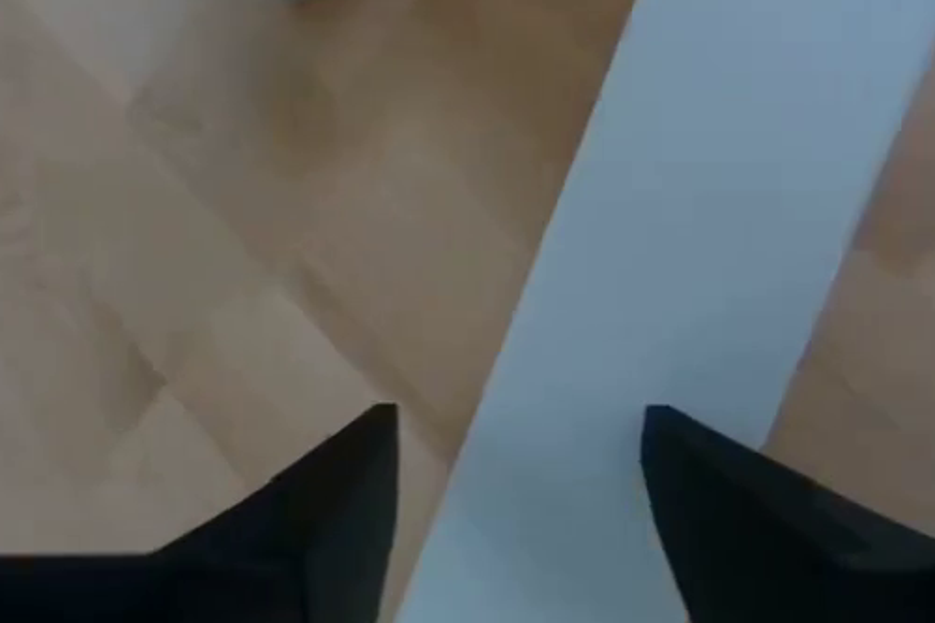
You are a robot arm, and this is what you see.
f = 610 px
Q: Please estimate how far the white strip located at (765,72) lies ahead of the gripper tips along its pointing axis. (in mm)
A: Approximately 32mm.
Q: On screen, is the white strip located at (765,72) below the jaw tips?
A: No.
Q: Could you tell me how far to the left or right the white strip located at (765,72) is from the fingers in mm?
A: Around 50mm to the right.
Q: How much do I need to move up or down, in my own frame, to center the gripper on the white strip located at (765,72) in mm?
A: It's 59mm up.
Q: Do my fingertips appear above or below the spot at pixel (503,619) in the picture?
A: The fingertips appear above the spot at pixel (503,619) in the picture.
